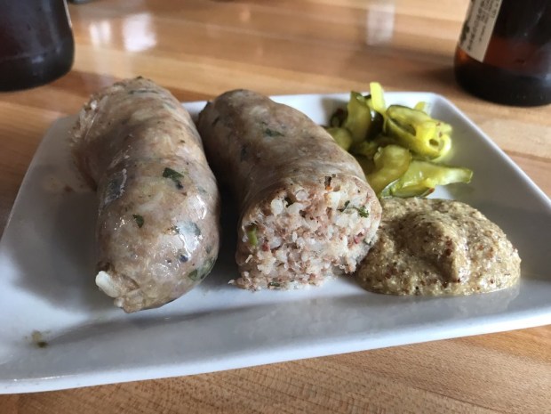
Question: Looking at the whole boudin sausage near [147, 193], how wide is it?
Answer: Just about 3.6 centimetres.

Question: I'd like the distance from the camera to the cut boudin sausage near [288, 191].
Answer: It's roughly 23.8 centimetres from the lens.

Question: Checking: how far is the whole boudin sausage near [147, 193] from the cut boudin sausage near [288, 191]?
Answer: About 4.3 centimetres apart.

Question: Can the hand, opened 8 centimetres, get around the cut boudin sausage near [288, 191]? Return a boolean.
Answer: True

